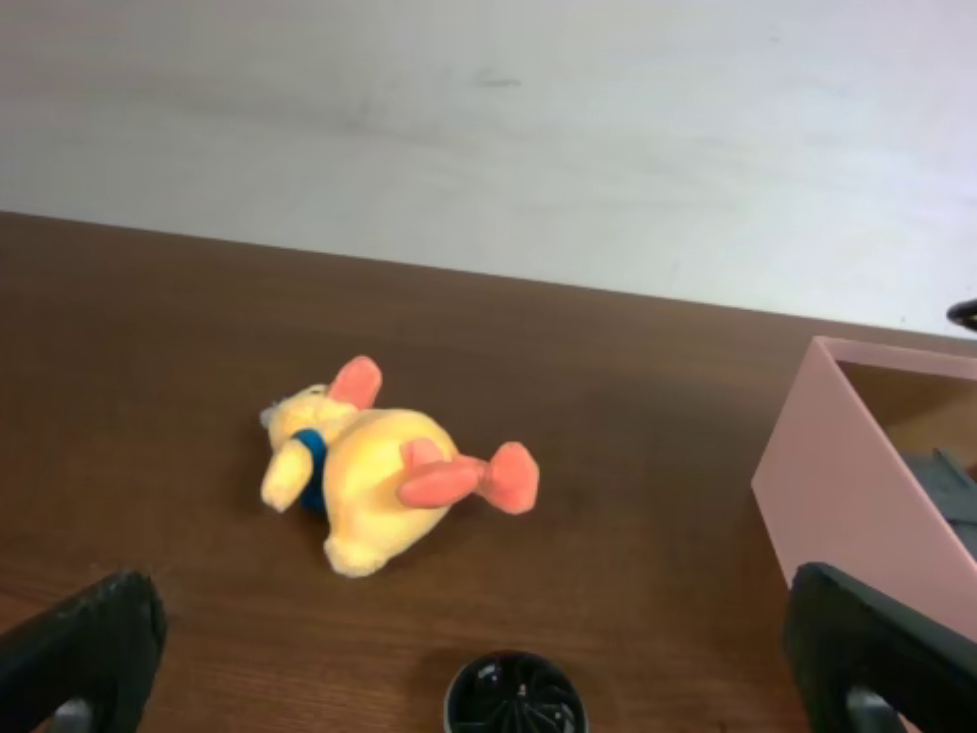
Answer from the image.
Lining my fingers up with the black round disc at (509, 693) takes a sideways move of 1.4 cm to the right.
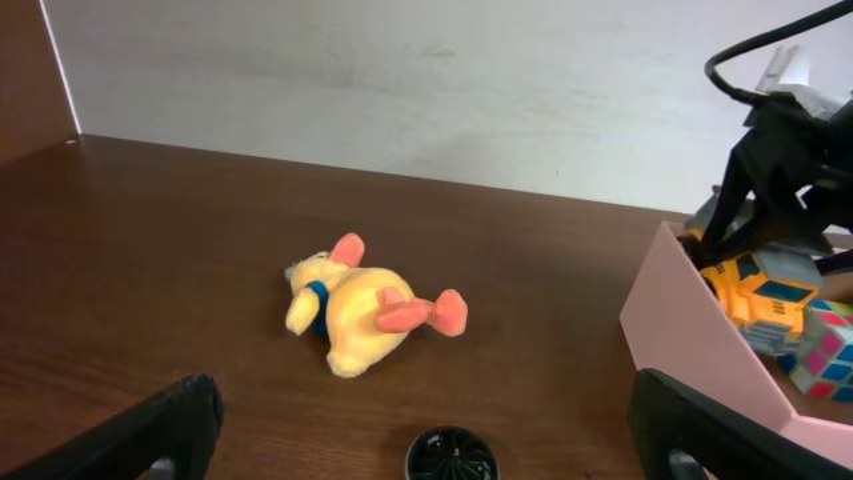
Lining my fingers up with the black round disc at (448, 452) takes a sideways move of 1.4 cm to the right.
